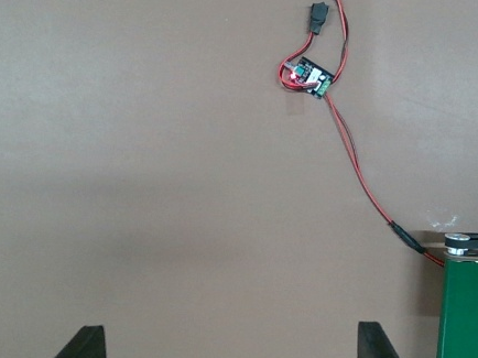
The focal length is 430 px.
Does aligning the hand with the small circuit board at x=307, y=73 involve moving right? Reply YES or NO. YES
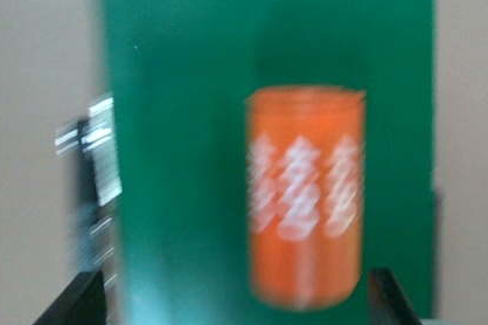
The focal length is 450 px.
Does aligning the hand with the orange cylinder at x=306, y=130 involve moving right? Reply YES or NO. YES
